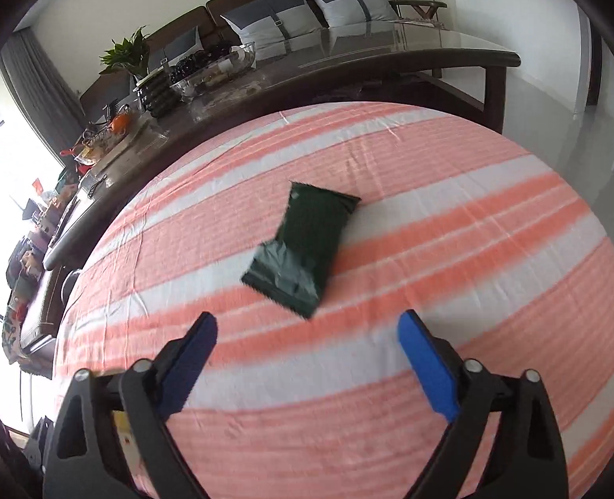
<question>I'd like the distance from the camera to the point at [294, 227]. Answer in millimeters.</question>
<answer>145</answer>
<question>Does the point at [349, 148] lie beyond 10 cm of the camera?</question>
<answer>Yes</answer>
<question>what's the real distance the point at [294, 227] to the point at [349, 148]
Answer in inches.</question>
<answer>4.3</answer>
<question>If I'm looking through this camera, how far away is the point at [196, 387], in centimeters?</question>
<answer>12.4</answer>
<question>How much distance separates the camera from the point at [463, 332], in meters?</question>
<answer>0.101</answer>
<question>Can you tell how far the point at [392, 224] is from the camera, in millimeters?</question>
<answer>149</answer>
